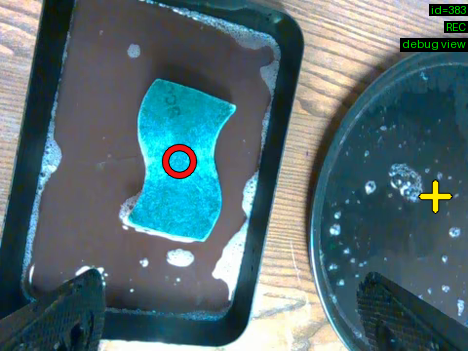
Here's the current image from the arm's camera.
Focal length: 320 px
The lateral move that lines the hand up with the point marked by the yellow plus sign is 21.5 cm right.
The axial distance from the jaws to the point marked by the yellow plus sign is 21.8 cm.
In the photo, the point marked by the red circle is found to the left of the gripper.
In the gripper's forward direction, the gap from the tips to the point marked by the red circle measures 15.7 cm.
